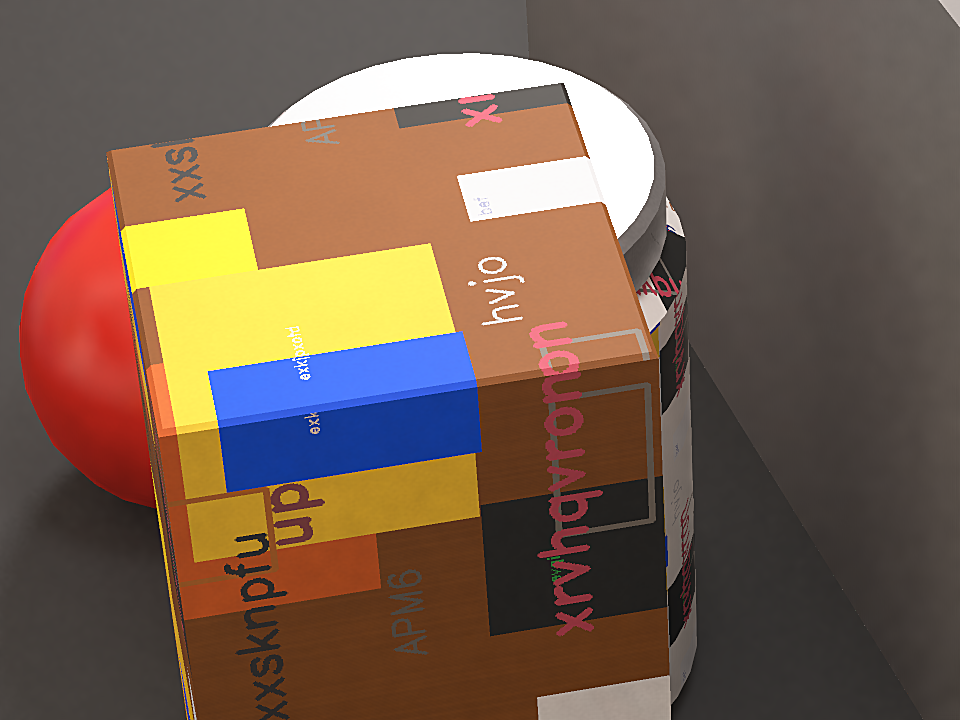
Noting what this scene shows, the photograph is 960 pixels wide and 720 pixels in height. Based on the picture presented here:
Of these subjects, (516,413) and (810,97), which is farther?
(810,97)

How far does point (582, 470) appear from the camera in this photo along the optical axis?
596 millimetres

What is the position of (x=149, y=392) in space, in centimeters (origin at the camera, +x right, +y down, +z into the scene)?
(-4.9, 0.5, 59.0)

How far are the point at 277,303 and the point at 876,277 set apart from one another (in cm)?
17.7

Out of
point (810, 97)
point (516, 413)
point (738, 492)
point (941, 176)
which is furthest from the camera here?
point (738, 492)

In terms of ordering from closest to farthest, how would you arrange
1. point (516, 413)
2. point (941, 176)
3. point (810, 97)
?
point (516, 413)
point (941, 176)
point (810, 97)

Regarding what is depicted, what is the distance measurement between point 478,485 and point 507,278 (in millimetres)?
32

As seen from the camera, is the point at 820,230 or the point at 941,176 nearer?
the point at 941,176

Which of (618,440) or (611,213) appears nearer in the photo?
(618,440)

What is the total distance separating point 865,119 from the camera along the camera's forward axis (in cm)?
72.5

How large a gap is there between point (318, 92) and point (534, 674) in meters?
0.16

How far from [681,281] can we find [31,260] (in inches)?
9.05

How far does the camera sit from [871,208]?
734 mm

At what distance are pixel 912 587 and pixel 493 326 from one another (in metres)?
0.20

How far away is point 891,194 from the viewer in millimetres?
722

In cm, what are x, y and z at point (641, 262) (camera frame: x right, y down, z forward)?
(2.9, -1.7, 71.3)

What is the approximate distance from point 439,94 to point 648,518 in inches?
6.33

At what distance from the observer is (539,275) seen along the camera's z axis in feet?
1.97

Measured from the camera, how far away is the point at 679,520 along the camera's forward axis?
0.76 metres

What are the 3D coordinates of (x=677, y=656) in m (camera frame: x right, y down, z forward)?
(0.038, 0.058, 0.776)

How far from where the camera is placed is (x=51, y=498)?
847 millimetres

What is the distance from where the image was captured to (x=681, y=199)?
2.799 feet

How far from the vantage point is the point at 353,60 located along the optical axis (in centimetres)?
96.5
